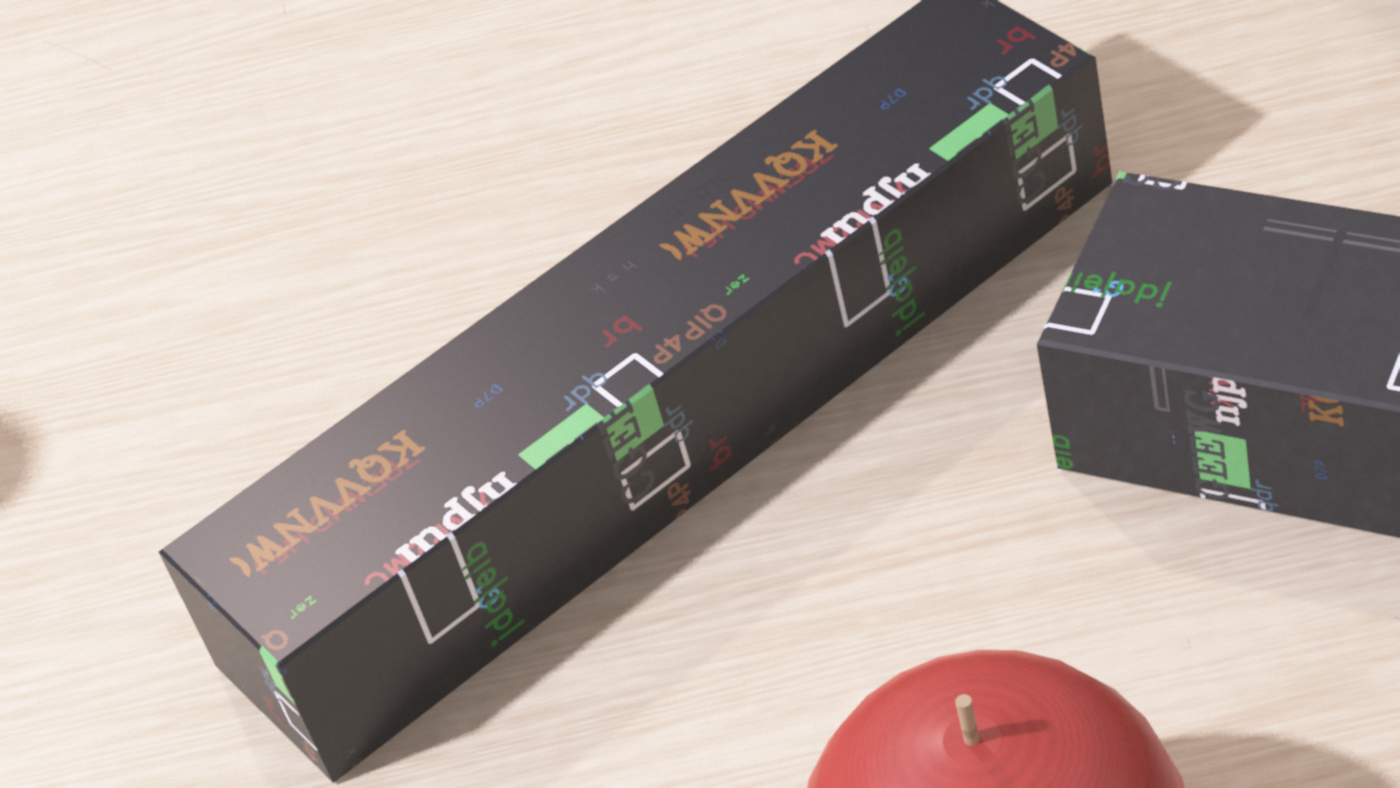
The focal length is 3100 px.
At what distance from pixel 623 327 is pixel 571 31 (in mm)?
144

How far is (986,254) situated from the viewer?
63.8cm

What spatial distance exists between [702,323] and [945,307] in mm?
64

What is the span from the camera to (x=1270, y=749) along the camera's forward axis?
551 millimetres

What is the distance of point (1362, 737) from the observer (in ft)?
1.80

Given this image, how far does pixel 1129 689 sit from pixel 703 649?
8.2 centimetres

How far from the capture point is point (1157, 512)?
1.946ft

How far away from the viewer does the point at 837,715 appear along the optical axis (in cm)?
57.5

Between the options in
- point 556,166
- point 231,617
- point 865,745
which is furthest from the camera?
point 556,166

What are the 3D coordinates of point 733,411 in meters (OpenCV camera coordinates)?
(0.007, 0.003, 0.610)

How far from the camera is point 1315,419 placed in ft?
1.84

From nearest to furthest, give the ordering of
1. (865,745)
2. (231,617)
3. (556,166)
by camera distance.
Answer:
(865,745) < (231,617) < (556,166)

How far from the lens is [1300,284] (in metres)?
0.57

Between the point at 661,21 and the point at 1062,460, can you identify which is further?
the point at 661,21

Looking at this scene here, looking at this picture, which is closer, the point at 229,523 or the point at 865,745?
the point at 865,745

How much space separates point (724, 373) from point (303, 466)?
0.273 ft

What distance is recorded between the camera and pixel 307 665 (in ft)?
1.85

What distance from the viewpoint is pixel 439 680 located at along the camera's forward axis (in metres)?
0.59

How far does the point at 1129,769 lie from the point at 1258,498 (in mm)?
108

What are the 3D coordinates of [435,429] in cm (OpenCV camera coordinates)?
(-5.1, 0.7, 59.3)

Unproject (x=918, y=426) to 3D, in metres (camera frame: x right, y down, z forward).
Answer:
(0.044, 0.007, 0.620)

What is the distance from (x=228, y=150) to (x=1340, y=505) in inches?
11.07

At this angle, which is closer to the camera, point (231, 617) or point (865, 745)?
point (865, 745)
